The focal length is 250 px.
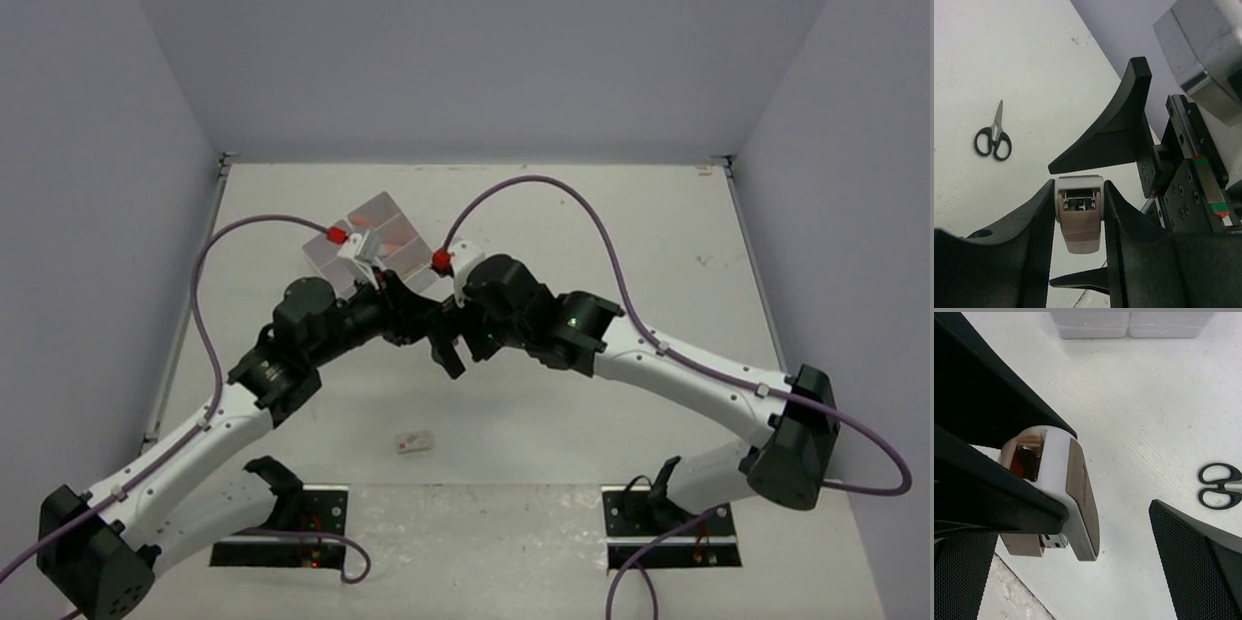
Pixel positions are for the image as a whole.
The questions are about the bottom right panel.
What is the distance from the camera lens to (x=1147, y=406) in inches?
13.10

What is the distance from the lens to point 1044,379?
345mm

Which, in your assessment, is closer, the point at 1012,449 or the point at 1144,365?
the point at 1012,449

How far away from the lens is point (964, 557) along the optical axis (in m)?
0.098

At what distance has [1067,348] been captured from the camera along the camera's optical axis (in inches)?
13.48

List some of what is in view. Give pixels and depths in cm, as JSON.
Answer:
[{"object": "scissors", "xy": [1222, 485], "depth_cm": 32.0}]

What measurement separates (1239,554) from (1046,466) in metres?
0.058

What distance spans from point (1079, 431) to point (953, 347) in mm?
275

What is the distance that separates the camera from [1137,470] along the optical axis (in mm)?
333

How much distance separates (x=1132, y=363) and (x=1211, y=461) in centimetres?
16.3

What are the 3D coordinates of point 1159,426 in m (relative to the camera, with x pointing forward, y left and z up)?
(0.331, -0.092, 0.051)

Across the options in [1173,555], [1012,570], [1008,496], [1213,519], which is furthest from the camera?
[1012,570]

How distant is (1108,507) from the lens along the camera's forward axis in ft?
1.100

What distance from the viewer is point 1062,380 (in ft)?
1.124

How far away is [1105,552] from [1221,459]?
19.2 cm

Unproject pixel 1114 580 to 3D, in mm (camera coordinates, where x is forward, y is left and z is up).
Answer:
(334, -35, -152)

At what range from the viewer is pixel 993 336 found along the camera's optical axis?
1.152ft
